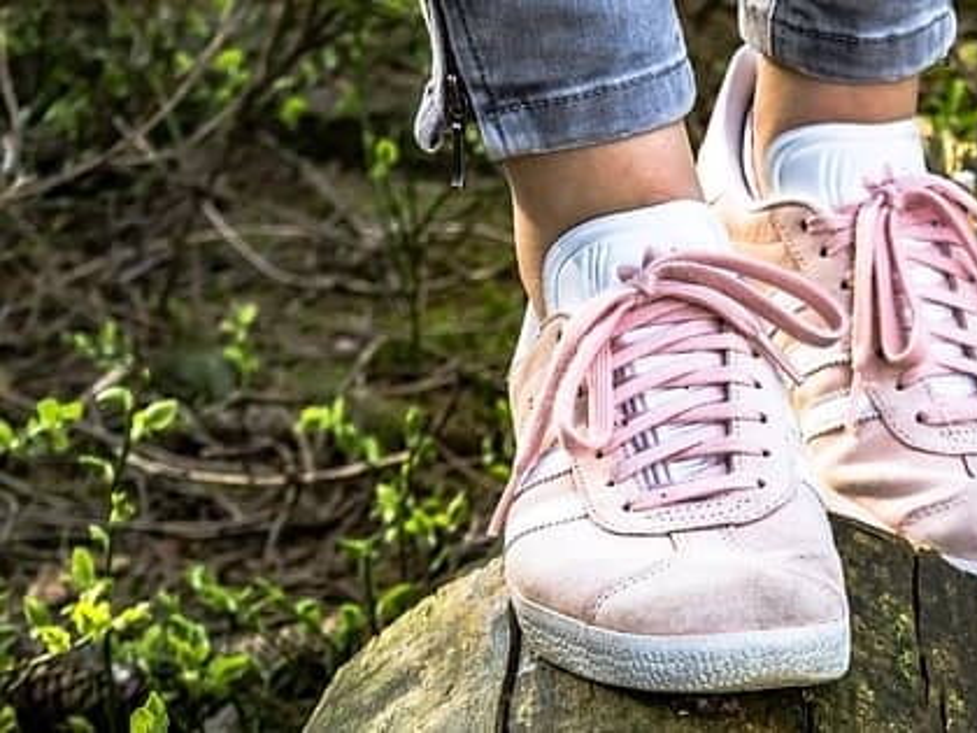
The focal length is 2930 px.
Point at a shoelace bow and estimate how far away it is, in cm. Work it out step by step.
Position in the image: (689, 368)
Edges: (494, 517), (796, 275)
Span in pixels = √((796 − 494)² + (517 − 275)²) = 387 px
Actual span ≈ 11.5 cm
Depth = focal length × actual span / span in pixels = 2930 × 11.5 / 387 = 87.1 cm
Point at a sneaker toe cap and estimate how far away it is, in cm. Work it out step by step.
Position in the image: (719, 599)
Edges: (596, 603), (843, 594)
Span in pixels = √((843 − 596)² + (603 − 594)²) = 247 px
Actual span ≈ 6.9 cm
Depth = focal length × actual span / span in pixels = 2930 × 6.9 / 247 = 81.9 cm
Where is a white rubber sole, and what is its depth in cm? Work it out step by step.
Position in the image: (687, 655)
Edges: (524, 643), (847, 664)
Span in pixels = √((847 − 524)² + (664 − 643)²) = 324 px
Actual span ≈ 9.0 cm
Depth = focal length × actual span / span in pixels = 2930 × 9.0 / 324 = 81.4 cm
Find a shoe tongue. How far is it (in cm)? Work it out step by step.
Position in the image: (603, 273)
Edges: (617, 215), (675, 482)
Span in pixels = √((675 − 617)² + (482 − 215)²) = 273 px
Actual span ≈ 8.2 cm
Depth = focal length × actual span / span in pixels = 2930 × 8.2 / 273 = 88.0 cm
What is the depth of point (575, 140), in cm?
86.5
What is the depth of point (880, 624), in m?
0.874
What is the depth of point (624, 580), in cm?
82.9
